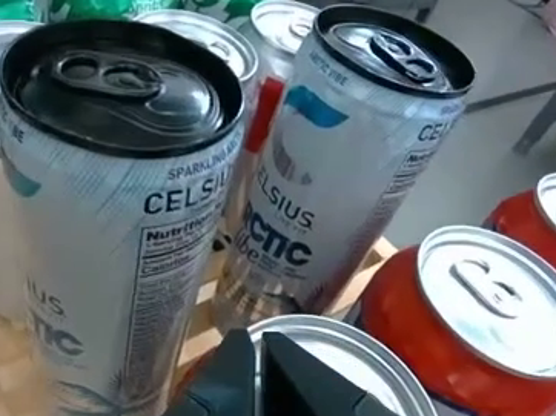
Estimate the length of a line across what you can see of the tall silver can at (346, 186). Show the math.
Real size ≈ 5.1 cm
Opposite edges: (263, 155), (398, 206)
Size in the image = √((398 - 263)² + (206 - 155)²) = 144 px
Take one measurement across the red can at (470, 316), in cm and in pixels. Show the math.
Real size ≈ 6.0 cm
Opposite edges: (414, 247), (550, 415)
Size in the image = √((550 - 414)² + (415 - 247)²) = 216 px
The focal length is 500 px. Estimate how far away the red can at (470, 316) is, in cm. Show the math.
Depth = focal length × real size / size in the image = 500 × 6.0 / 216 = 13.9 cm
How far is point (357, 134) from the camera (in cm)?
15.1
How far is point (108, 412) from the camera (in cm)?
18.1
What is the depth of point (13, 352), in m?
0.230
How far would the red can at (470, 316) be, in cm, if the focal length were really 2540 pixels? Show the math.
Depth = focal length × real size / size in the image = 2540 × 6.0 / 216 = 70.6 cm
